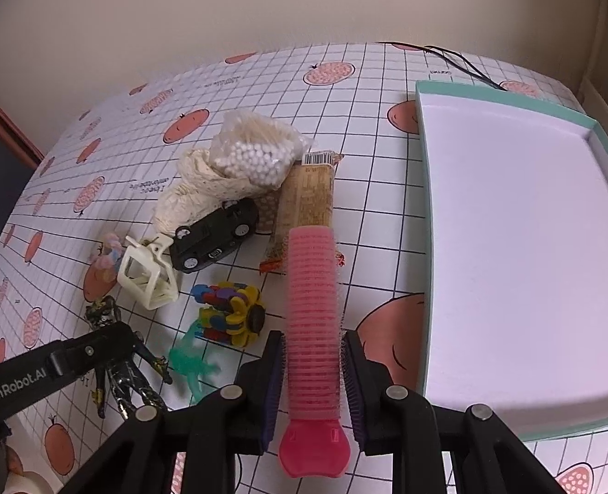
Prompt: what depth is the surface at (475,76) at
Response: 0.264 meters.

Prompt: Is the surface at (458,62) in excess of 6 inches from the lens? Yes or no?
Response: Yes.

